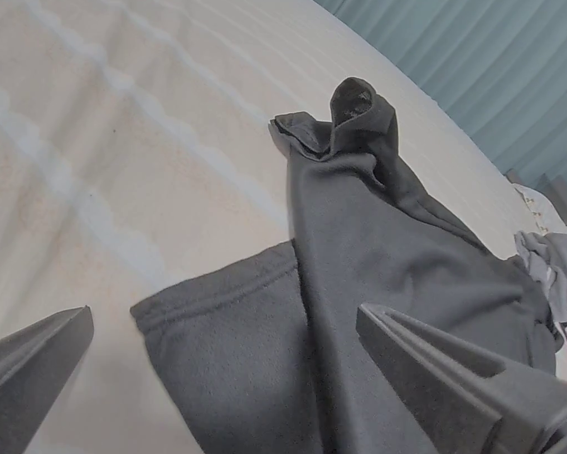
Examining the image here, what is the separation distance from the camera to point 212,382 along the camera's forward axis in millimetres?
96

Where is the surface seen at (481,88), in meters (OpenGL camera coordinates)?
(1.050, 0.648, -1.260)

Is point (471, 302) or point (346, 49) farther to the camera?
point (346, 49)

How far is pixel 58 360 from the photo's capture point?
0.217ft

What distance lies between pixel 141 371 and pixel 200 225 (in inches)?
2.72

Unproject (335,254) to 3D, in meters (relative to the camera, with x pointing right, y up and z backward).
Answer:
(0.029, -0.016, -0.165)

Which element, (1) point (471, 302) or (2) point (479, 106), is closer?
(1) point (471, 302)

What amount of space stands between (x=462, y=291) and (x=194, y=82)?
296 millimetres

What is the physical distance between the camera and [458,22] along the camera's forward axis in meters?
1.096

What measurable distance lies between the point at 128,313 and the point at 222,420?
50 mm

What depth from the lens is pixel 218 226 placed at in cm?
13.9

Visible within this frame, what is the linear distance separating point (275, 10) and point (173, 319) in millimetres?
576

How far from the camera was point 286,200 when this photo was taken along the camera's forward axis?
17.9 cm

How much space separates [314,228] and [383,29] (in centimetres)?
151.6

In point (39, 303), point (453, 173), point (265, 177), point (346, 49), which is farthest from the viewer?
point (346, 49)

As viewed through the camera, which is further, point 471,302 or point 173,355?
point 471,302

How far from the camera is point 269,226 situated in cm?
15.9

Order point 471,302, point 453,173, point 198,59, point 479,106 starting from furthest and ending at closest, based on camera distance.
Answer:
point 479,106
point 453,173
point 471,302
point 198,59

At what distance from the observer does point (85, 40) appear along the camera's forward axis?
0.456 ft

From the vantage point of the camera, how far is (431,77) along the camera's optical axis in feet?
4.296

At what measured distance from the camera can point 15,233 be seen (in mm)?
79

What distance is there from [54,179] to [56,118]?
3.8 centimetres

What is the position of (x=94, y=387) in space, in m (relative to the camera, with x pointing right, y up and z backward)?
(-0.057, -0.055, -0.076)
